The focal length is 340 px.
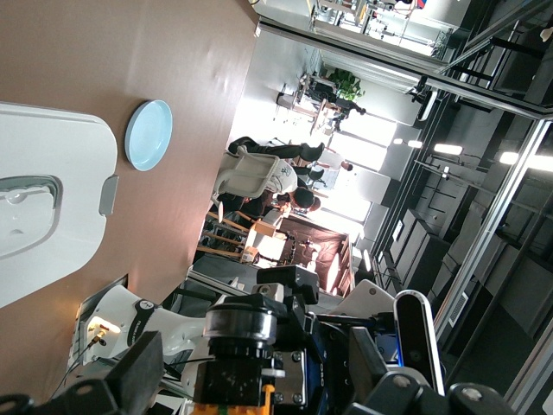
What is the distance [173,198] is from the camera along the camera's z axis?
1144mm

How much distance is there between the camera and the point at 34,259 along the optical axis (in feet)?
1.368

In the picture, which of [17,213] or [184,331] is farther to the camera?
[184,331]

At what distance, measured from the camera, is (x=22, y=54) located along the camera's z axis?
18.68 inches

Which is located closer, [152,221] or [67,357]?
[67,357]

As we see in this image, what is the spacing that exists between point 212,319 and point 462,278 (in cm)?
140.6

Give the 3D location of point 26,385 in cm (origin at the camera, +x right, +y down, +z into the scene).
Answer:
(-55.7, 38.3, 73.3)

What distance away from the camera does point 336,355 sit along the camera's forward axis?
0.932 feet

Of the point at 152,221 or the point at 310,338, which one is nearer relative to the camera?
the point at 310,338

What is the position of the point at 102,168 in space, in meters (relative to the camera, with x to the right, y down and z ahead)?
(-0.257, -0.062, 0.484)

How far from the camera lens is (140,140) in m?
0.824

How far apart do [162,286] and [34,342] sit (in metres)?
0.618

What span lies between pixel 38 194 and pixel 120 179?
433 millimetres

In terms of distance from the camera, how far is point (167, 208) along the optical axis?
1.125 meters

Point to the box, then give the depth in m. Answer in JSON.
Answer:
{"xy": [35, 207], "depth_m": 0.394}

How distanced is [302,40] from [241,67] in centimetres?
28.9

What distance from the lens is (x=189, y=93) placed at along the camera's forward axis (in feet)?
3.256

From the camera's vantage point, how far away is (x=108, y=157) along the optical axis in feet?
1.605
